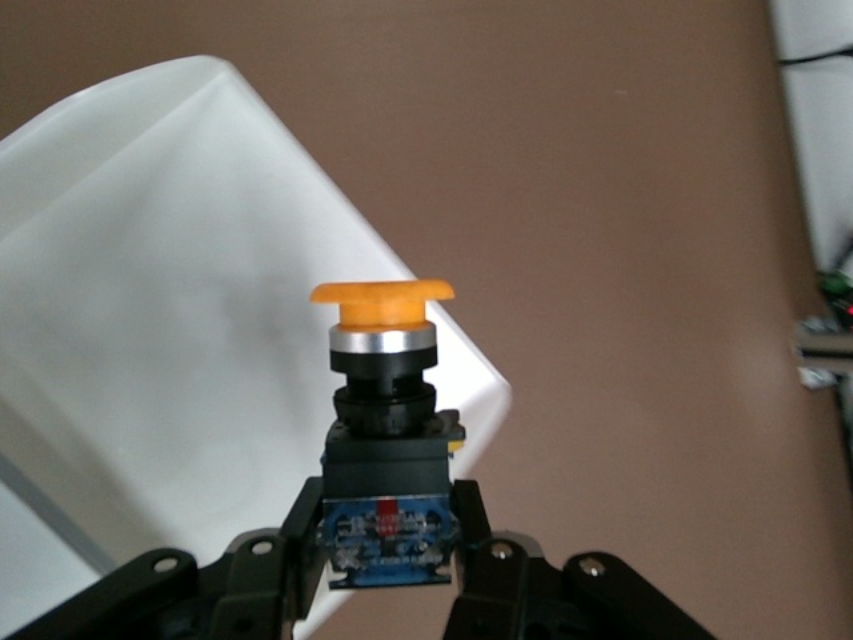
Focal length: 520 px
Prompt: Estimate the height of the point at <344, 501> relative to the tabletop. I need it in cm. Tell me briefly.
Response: Its height is 39.0 cm.

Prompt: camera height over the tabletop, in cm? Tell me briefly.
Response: The camera is at 52.0 cm.

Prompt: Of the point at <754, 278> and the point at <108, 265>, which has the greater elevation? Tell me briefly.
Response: The point at <108, 265> is higher.

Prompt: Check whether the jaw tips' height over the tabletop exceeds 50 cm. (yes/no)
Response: no

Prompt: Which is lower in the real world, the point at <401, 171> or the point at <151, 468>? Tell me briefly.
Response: The point at <401, 171> is lower.

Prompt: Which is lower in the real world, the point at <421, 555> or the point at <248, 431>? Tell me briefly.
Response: It's the point at <248, 431>.

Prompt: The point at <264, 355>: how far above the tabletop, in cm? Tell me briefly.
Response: Its height is 20.9 cm.

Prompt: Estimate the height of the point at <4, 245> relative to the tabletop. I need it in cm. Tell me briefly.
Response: Its height is 21.1 cm.

